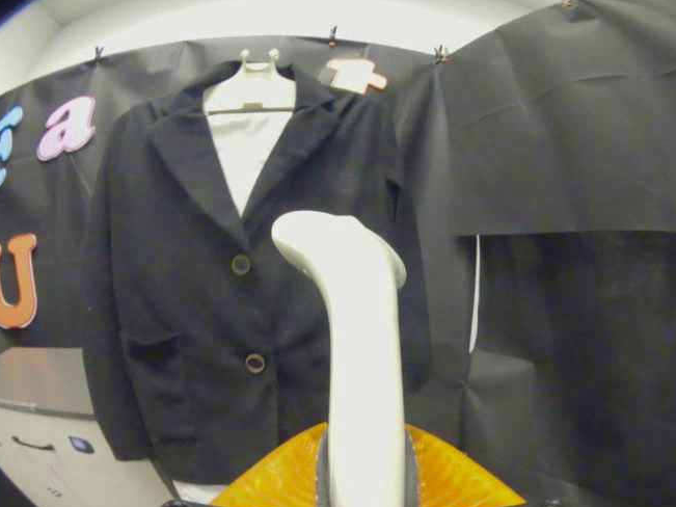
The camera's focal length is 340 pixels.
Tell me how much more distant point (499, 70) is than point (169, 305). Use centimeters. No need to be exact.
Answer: ~36 cm.
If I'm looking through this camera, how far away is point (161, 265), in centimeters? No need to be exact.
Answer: ~35 cm.
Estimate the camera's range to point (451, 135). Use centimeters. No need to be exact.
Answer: ~95 cm.
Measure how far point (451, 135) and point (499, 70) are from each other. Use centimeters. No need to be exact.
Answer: ~31 cm.
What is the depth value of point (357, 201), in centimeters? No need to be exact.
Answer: ~42 cm.
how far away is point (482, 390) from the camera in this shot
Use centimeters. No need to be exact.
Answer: ~91 cm.
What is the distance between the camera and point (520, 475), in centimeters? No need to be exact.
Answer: ~67 cm.
